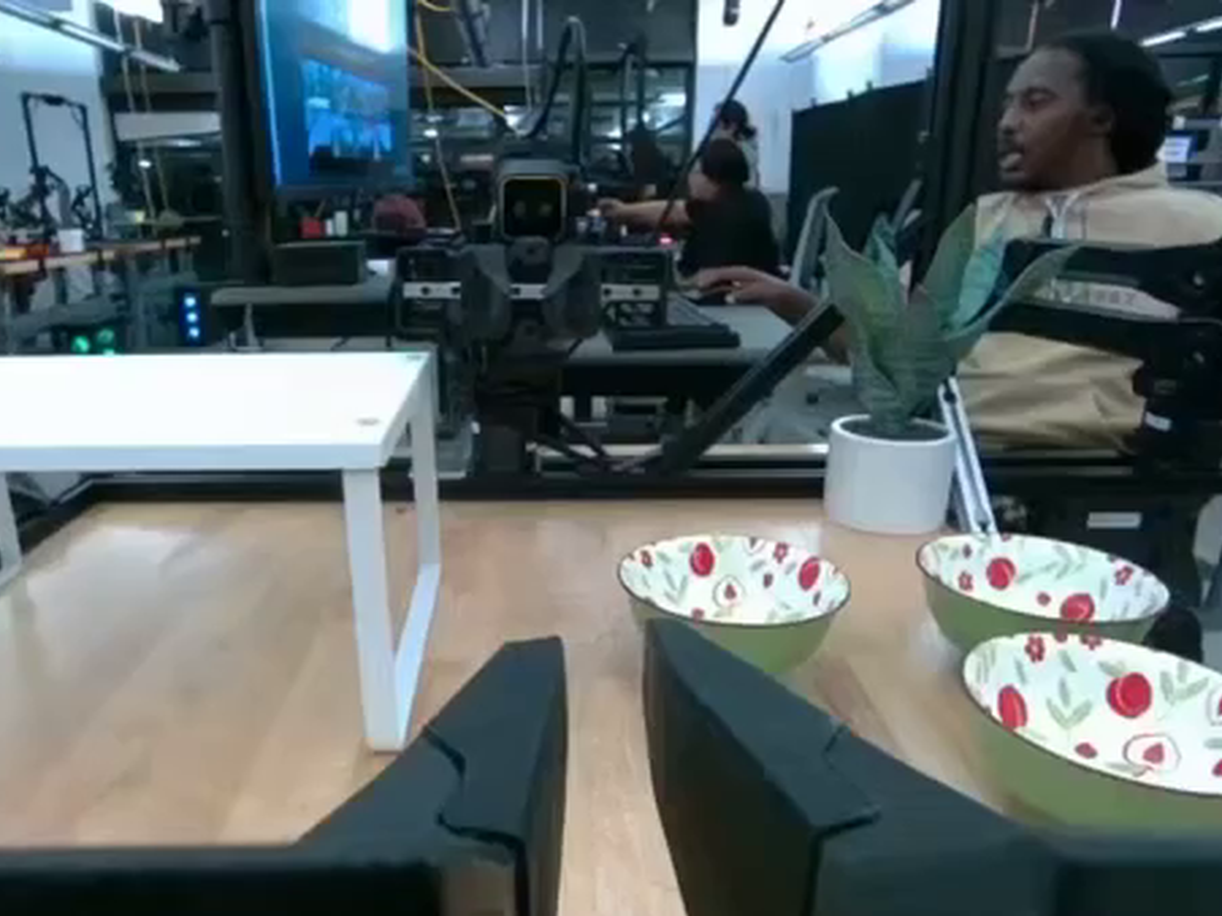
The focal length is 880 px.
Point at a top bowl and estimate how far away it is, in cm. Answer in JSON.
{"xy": [1012, 584], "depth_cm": 51.8}
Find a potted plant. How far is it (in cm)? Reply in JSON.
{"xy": [917, 326], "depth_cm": 65.1}
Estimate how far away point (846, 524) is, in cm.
70.0
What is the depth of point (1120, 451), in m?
0.802
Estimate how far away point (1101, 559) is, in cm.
49.6
